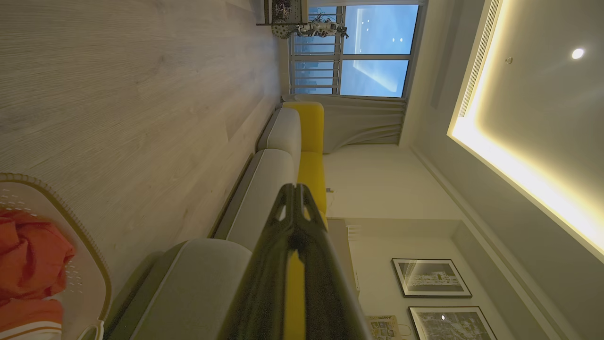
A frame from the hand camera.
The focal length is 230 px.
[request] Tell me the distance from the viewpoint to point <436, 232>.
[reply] Approximately 2.61m.
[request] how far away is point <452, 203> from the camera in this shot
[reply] Approximately 2.75m.
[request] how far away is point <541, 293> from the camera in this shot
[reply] Approximately 1.76m.
